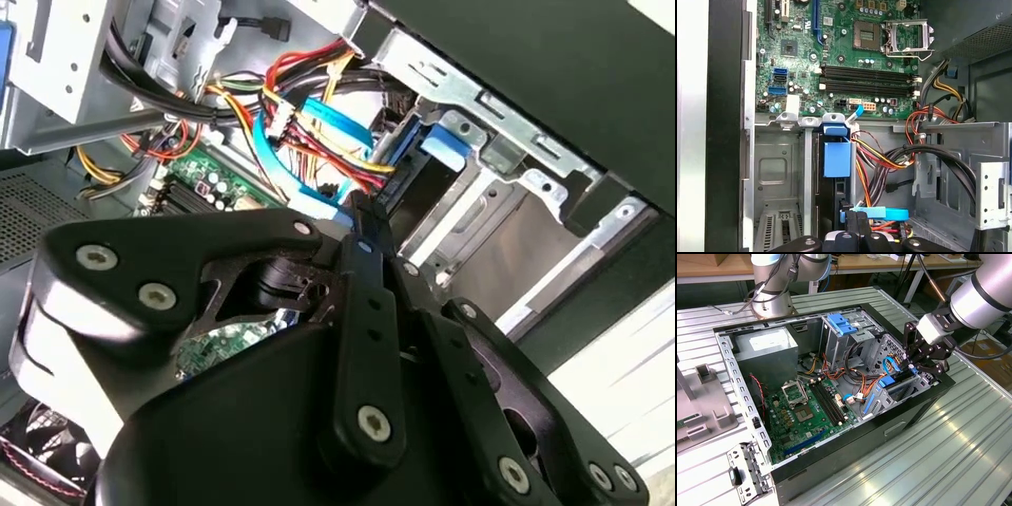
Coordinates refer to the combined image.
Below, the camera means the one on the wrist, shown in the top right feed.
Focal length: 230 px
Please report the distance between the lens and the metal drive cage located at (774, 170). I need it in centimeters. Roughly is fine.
31
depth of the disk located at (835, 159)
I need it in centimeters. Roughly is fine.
17
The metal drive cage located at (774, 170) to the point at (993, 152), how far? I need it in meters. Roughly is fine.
0.26
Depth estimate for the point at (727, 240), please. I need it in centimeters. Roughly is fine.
13
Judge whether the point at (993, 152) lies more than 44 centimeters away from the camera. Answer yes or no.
no
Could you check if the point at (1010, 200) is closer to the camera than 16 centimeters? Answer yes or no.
no
